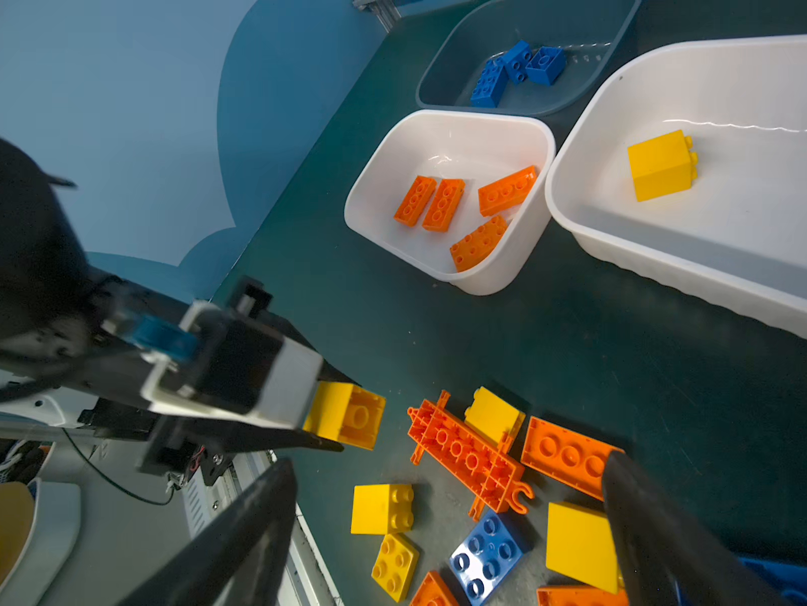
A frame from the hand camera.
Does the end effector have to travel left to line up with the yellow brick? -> Yep.
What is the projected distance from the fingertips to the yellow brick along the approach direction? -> About 7.8cm.
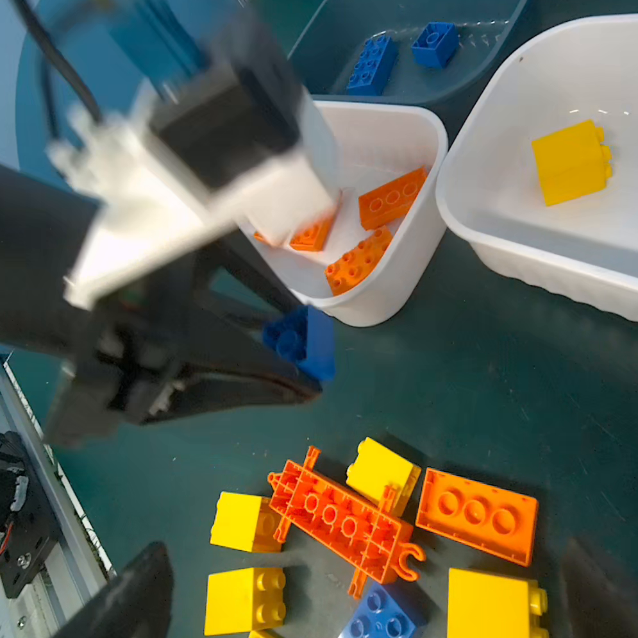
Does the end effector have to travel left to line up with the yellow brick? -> Nope.
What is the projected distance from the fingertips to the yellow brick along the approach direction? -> About 23.3cm.
